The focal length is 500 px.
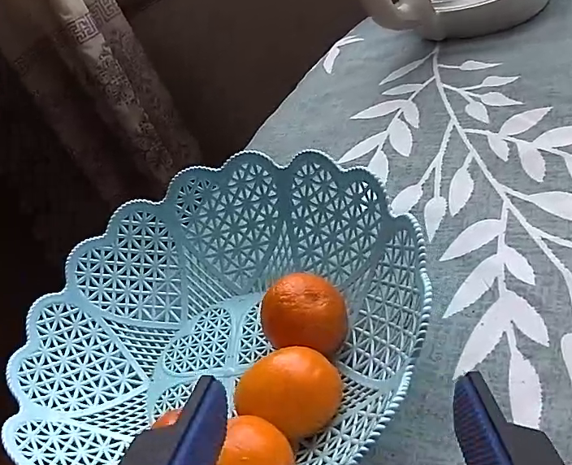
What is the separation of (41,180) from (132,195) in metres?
0.372

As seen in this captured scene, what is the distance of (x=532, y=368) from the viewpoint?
0.573ft

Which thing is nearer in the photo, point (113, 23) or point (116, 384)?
point (116, 384)

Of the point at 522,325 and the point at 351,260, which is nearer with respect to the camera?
the point at 522,325

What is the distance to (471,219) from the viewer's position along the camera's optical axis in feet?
0.800

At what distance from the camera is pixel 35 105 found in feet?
3.301

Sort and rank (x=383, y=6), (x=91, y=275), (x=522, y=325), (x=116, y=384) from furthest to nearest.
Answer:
(x=383, y=6) > (x=91, y=275) > (x=116, y=384) > (x=522, y=325)

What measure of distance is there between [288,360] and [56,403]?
0.134 m

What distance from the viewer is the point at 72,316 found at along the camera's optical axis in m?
0.270

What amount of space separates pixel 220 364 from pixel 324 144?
175 millimetres

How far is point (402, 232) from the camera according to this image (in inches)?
8.06

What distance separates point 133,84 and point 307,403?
0.878 meters

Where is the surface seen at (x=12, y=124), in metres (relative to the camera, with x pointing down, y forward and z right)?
(-0.294, 1.190, -0.743)

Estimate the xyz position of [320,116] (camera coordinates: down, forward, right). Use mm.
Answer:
(-89, 380, 26)

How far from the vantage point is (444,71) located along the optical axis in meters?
0.354

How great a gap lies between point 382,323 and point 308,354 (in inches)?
1.47

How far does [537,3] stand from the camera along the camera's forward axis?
1.186ft

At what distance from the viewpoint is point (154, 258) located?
296 millimetres

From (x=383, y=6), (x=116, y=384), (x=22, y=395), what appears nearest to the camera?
(x=22, y=395)

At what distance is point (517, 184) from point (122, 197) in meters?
1.028

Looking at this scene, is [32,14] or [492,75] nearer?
[492,75]

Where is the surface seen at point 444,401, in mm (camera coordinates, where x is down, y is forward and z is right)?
(68, 185, 63)

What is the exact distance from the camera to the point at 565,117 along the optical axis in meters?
0.259
